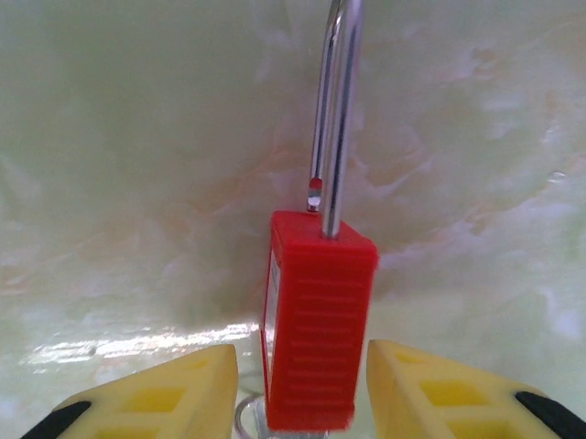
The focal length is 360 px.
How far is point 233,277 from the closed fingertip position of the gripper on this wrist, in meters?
0.034

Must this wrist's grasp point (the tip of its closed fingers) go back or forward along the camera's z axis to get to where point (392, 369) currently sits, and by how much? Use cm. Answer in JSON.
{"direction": "back", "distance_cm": 2.0}

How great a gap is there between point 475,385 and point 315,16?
0.099m

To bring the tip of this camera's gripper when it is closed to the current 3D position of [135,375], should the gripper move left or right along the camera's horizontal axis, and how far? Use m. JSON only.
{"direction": "left", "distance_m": 0.035}

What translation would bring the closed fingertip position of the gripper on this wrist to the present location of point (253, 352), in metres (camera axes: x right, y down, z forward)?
(-0.016, 0.007, 0.025)

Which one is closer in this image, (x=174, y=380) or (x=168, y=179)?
(x=174, y=380)

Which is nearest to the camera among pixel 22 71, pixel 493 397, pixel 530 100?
pixel 493 397

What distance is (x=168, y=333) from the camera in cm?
11.2

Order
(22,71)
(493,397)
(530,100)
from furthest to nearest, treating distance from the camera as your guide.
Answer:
(530,100) → (22,71) → (493,397)

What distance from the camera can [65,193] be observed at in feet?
0.327

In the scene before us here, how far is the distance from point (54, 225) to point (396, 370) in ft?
0.323

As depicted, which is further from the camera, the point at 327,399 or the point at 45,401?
the point at 45,401

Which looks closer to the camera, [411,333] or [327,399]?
[327,399]

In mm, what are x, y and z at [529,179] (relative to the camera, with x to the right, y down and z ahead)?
(79, -14, 119)

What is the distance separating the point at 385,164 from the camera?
111 mm

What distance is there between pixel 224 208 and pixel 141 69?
0.044 meters

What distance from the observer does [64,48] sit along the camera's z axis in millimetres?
93

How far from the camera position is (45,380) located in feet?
0.360

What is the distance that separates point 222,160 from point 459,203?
0.254 ft

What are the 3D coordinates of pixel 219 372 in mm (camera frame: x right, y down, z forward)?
(-17, 33, 77)

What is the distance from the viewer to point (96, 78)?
0.312 ft

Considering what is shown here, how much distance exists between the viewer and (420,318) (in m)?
0.124

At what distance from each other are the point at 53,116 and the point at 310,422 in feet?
0.336

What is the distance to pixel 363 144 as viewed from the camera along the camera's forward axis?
0.109m

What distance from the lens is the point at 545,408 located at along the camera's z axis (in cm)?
5.9

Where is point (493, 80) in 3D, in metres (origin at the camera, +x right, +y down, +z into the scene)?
(0.062, -0.043, 0.110)

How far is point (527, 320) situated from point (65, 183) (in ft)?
0.527
